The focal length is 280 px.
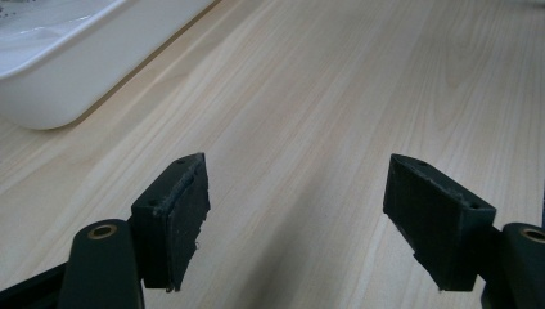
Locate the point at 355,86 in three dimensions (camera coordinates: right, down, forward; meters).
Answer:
(0.059, -0.049, 0.200)

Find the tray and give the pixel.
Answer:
(77,71)

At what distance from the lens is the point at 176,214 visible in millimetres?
71

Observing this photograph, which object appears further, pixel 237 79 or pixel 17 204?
pixel 237 79

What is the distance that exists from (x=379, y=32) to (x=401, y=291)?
19.4cm

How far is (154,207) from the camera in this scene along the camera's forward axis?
0.066 m

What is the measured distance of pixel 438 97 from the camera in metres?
0.201

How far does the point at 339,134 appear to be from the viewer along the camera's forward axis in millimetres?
180

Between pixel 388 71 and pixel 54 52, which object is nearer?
pixel 54 52

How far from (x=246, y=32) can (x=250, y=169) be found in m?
0.117

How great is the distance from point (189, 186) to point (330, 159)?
108 millimetres

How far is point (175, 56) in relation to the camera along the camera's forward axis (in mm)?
202

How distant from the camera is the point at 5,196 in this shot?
147 mm

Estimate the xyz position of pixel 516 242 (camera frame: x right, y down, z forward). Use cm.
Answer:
(5.3, 1.9, 6.1)

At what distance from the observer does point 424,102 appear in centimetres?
19.8

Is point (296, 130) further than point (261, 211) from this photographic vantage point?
Yes

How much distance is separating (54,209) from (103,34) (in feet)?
0.317

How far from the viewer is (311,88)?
0.643ft
